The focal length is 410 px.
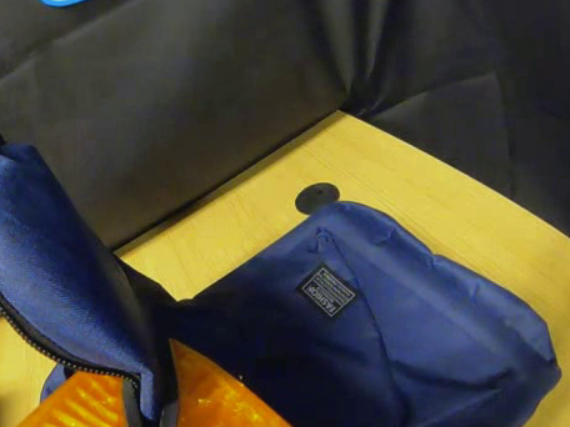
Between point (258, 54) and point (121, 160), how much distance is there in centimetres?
22.3

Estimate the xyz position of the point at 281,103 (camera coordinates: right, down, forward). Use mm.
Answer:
(1, -165, 517)

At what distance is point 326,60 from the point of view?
0.518 m

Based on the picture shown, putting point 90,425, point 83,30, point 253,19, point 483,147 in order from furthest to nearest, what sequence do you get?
1. point 483,147
2. point 253,19
3. point 83,30
4. point 90,425

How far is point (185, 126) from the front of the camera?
0.453 metres

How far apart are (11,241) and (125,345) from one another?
1.83 inches

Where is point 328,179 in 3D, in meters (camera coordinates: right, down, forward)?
(0.056, -0.048, 0.511)

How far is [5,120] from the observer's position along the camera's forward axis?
0.324 m

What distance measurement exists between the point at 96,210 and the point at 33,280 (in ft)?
1.291

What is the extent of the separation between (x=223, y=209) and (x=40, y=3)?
1.192 ft

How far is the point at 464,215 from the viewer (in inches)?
15.75

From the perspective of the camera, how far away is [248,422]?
0.306 feet

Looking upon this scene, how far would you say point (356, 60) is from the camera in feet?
1.785

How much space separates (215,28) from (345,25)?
0.654ft

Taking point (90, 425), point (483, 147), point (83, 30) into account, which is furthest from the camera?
point (483, 147)

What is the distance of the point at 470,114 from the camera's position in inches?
24.73

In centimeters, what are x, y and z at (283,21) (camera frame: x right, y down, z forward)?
(1.3, -26.5, 44.5)

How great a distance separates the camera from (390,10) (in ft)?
1.681

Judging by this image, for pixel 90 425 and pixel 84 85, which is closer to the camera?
pixel 90 425

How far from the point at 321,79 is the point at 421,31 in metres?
0.210

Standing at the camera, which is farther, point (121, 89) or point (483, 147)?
point (483, 147)

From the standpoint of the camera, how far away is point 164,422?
0.089m
